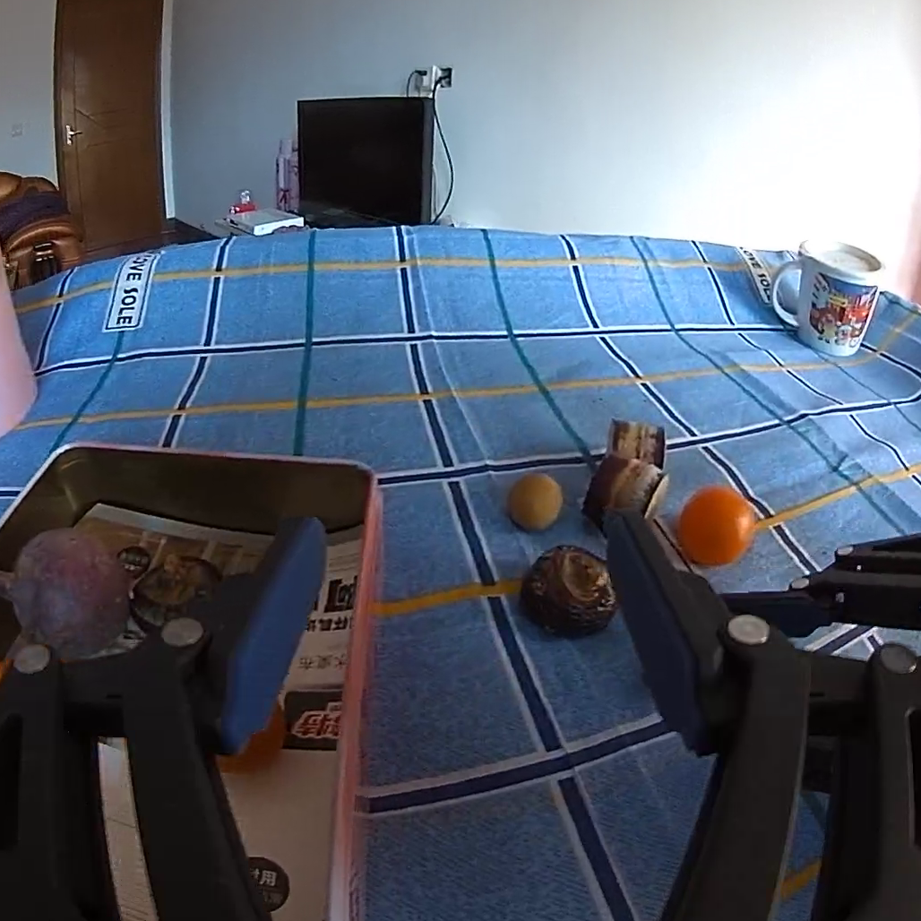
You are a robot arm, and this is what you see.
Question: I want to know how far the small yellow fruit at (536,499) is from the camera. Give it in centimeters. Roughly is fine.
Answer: Approximately 24 cm

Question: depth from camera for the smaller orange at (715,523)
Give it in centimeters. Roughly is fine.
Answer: Approximately 21 cm

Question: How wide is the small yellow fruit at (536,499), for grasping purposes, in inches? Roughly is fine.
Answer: Approximately 1 in

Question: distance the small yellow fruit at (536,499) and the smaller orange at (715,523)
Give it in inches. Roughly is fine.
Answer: Approximately 3 in

